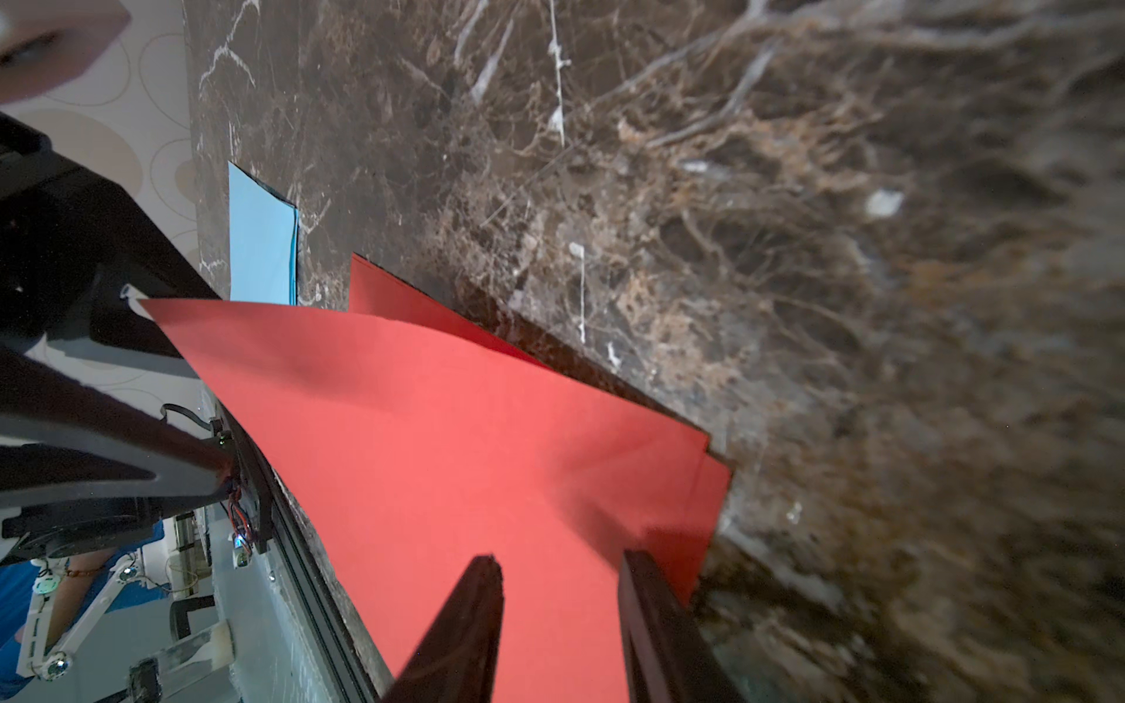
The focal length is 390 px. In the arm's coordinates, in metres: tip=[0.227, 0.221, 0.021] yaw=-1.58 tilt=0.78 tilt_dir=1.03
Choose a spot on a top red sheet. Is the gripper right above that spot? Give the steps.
Top red sheet: at (456, 437)
Spot straight below the gripper: (596, 547)
Error right in the picture ≈ -0.059 m
Error up in the picture ≈ 0.016 m
Picture right, in the arm's axes = (cos(yaw), sin(yaw)) = (cos(-1.58), sin(-1.58)) = (-0.009, -1.000)
Picture up, in the arm's axes = (-sin(yaw), cos(yaw)) = (1.000, -0.009)
Move = error right × picture right + error up × picture up = -0.059 × (-0.009, -1.000) + 0.016 × (1.000, -0.009) = (0.017, 0.059) m
New position = tip + move = (0.227, 0.221) + (0.017, 0.059) = (0.244, 0.280) m
Distance to move = √(0.017² + 0.059²) = 0.061 m
Lined up (within 0.02 m)? 0.061 ≥ 0.02, so no
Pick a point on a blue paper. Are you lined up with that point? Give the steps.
Blue paper: at (261, 243)
Spot straight below the gripper: (596, 547)
Error right in the picture ≈ -0.309 m
Error up in the picture ≈ 0.104 m
Picture right, in the arm's axes = (cos(yaw), sin(yaw)) = (cos(-1.58), sin(-1.58)) = (-0.009, -1.000)
Picture up, in the arm's axes = (-sin(yaw), cos(yaw)) = (1.000, -0.009)
Move = error right × picture right + error up × picture up = -0.309 × (-0.009, -1.000) + 0.104 × (1.000, -0.009) = (0.107, 0.308) m
New position = tip + move = (0.227, 0.221) + (0.107, 0.308) = (0.334, 0.529) m
Distance to move = √(0.107² + 0.308²) = 0.326 m
Lined up (within 0.02 m)? 0.326 ≥ 0.02, so no
